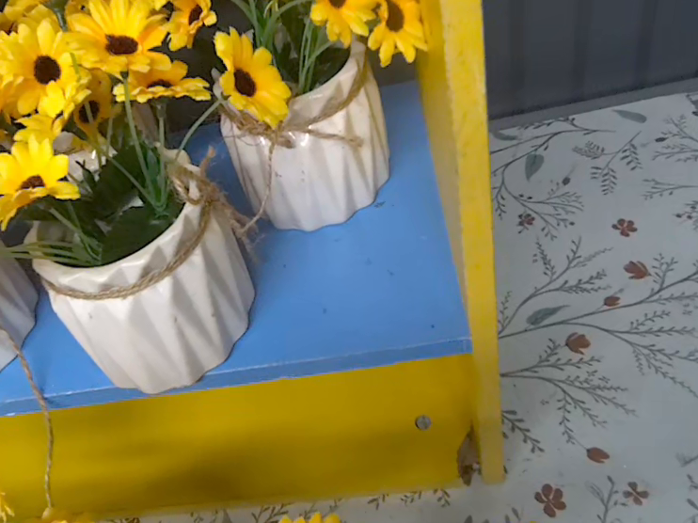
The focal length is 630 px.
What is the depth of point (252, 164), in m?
0.346
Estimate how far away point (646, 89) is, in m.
0.599
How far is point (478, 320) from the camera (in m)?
0.285
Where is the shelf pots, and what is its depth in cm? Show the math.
Pixel: (159, 310)
Opposite edges: (76, 338), (244, 263)
Size in pixels = sqrt((244 - 76)^2 + (338 - 263)^2) = 184 px
True size ≈ 8.4 cm
Depth = focal length * true size / size in pixels = 630 * 8.4 / 184 = 28.8 cm
